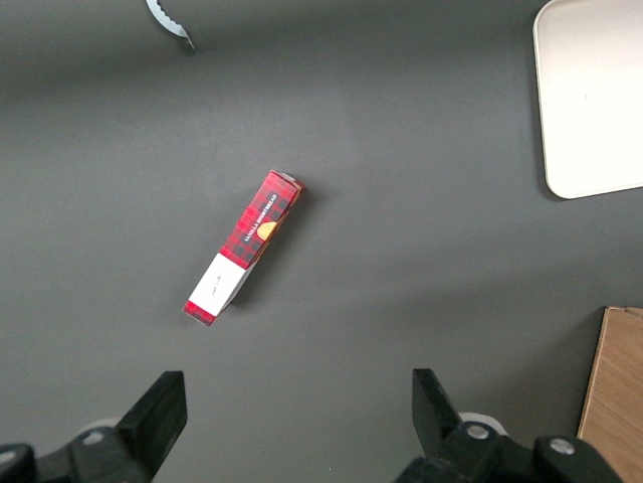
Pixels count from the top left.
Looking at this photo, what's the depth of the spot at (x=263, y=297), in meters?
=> 0.563 m or so.
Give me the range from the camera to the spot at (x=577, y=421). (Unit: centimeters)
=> Its depth is about 59.3 cm.
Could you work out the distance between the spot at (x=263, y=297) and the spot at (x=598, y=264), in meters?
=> 0.478 m
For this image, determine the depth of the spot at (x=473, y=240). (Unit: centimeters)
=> That's 54.4 cm.
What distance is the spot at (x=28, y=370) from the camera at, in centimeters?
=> 58.6 cm.
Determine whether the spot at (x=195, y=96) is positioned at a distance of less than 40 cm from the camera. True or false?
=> False.
